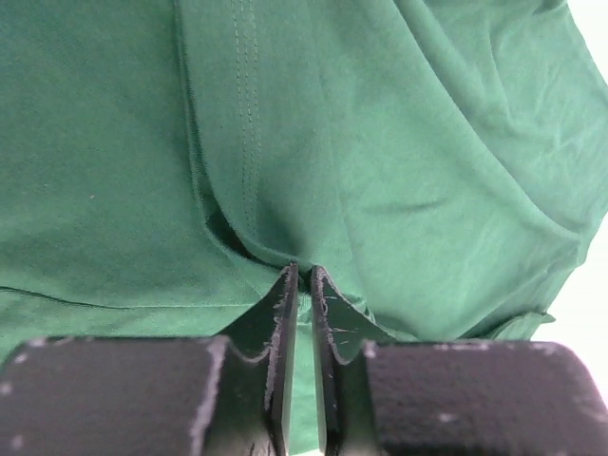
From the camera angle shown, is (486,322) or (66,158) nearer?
(66,158)

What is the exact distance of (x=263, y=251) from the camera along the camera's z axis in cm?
15.1

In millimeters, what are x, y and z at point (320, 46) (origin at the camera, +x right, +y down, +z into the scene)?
(5, -68, 135)

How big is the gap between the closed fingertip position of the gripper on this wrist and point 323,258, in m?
0.022

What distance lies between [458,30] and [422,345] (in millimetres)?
182

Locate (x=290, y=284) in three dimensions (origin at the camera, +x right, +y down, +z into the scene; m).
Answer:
(-0.006, 0.017, 0.121)

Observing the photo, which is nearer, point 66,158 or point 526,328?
point 66,158

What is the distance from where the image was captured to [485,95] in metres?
0.200

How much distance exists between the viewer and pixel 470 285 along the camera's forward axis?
0.302 meters

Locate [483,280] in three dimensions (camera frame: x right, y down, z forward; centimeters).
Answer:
(14.9, 4.2, 31.3)

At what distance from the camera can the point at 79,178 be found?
10.8 centimetres

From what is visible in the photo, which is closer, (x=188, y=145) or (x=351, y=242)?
(x=188, y=145)

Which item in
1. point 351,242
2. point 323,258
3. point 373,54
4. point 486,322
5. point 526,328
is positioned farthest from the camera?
point 526,328

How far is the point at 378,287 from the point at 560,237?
0.854 feet

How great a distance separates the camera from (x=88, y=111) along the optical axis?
0.103 metres

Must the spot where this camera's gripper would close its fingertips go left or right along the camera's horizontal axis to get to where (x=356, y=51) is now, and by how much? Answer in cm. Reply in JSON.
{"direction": "right", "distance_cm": 2.1}

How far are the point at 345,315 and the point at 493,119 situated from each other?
0.181 metres

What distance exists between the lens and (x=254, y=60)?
121 mm

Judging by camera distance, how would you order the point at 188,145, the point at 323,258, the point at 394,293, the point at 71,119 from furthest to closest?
the point at 394,293 > the point at 323,258 > the point at 188,145 > the point at 71,119

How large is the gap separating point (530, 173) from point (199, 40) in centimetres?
27.0

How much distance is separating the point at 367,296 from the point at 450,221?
0.077 metres

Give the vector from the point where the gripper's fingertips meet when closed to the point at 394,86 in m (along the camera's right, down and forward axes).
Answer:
(0.039, -0.080, 0.010)

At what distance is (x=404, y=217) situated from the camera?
212 millimetres

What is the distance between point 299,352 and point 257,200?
93 mm

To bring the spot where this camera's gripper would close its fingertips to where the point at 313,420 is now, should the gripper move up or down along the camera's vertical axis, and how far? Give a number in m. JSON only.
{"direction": "down", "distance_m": 0.100}

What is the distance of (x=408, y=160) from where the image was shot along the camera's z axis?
7.55 inches

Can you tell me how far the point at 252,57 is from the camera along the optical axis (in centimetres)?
12.0
